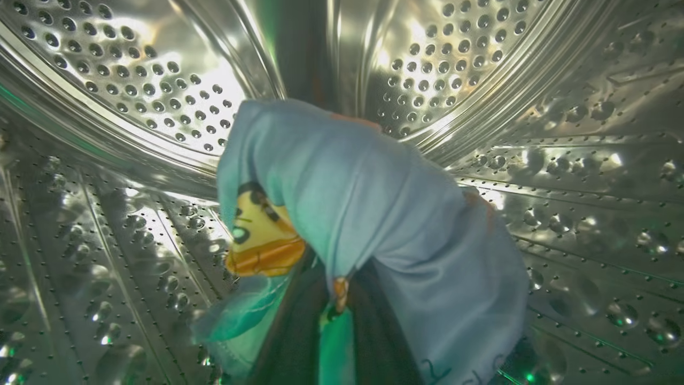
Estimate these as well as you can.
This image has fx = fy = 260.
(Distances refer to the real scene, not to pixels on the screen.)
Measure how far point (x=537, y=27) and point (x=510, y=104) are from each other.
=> 5.9cm.
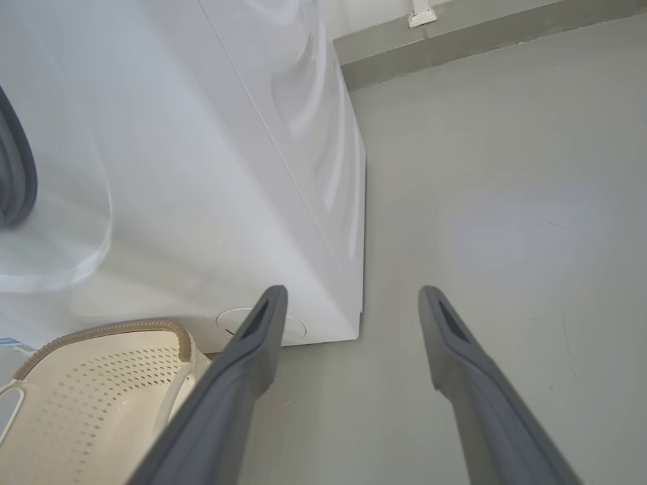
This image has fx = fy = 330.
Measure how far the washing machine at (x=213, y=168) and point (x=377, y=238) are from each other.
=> 34.9cm.
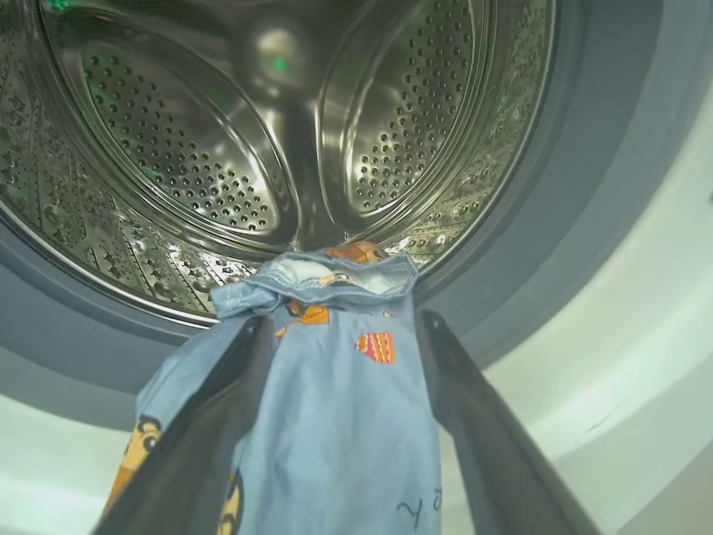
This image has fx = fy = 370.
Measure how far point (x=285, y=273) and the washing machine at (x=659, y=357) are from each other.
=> 18.7cm.
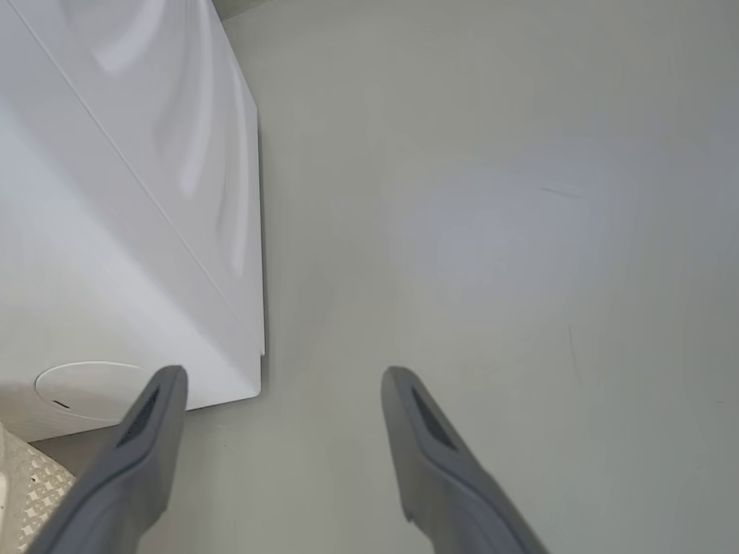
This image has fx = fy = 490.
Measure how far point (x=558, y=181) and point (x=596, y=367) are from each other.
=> 17.4cm.
